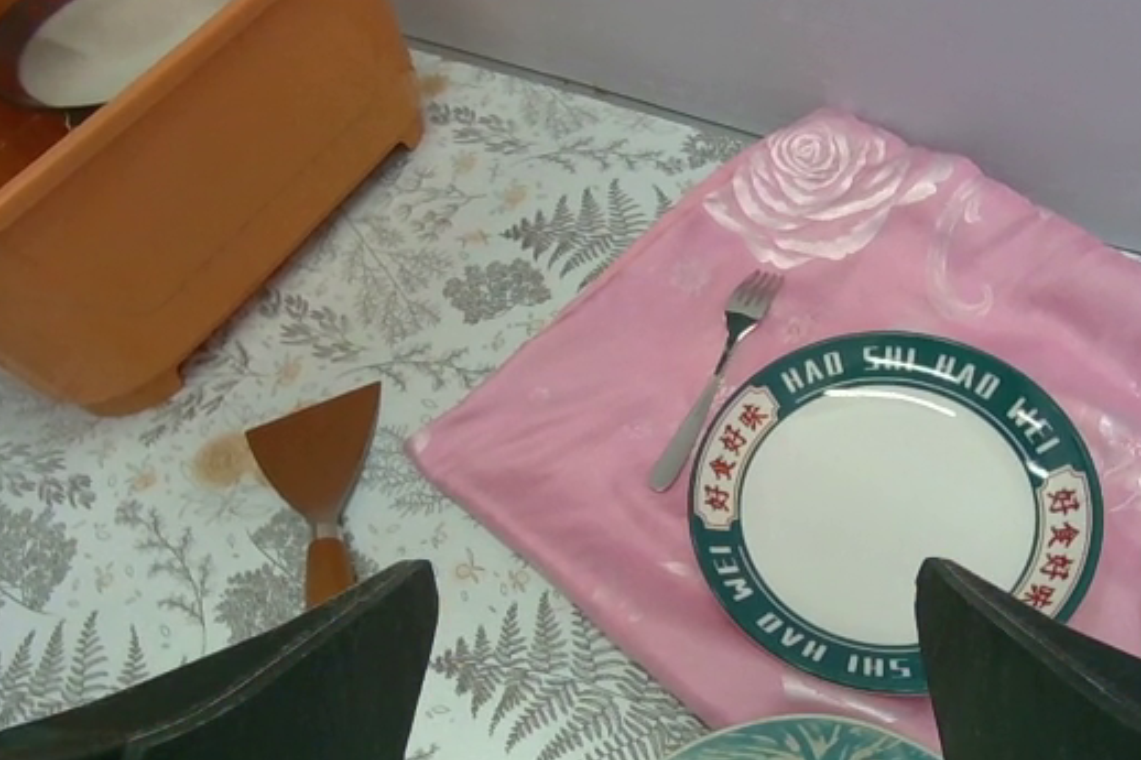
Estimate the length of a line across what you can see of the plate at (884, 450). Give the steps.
Physical span ≈ 19.7 cm
Edge pixels: (718, 597), (1062, 414)
Span in pixels = √((1062 − 718)² + (597 − 414)²) = 390 px
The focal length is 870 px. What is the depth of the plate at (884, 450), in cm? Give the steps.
Depth = focal length × physical span ÷ span in pixels = 870 × 19.7 ÷ 390 = 43.9 cm
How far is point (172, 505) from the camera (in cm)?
51.8
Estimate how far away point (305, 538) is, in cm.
49.4
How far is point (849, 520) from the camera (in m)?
0.440
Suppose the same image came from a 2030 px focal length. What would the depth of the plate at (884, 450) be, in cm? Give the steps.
Depth = focal length × physical span ÷ span in pixels = 2030 × 19.7 ÷ 390 = 102.5 cm
